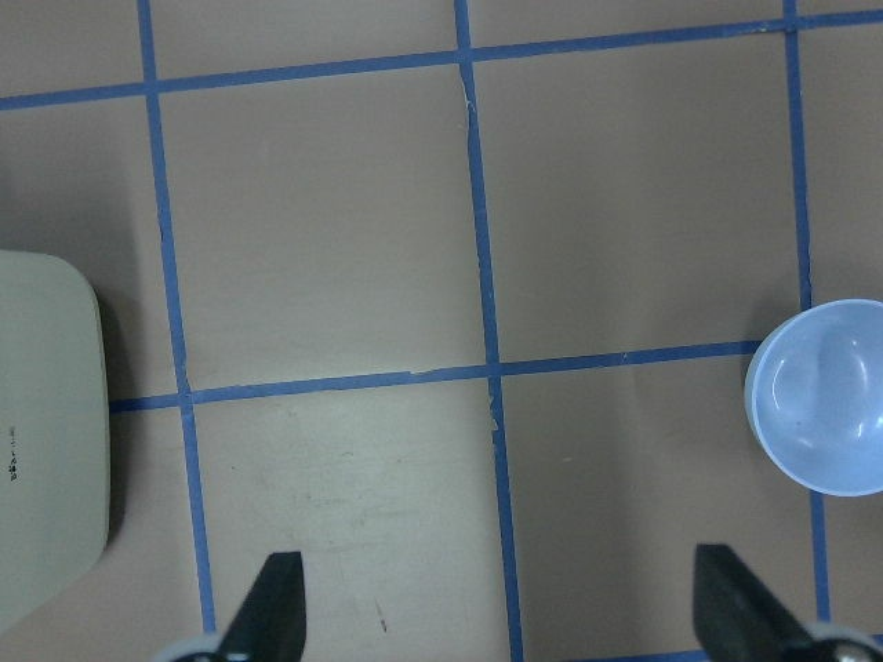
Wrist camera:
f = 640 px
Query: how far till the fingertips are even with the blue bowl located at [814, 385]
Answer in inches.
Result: 12.7
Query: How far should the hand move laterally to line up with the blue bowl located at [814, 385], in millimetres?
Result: right by 263
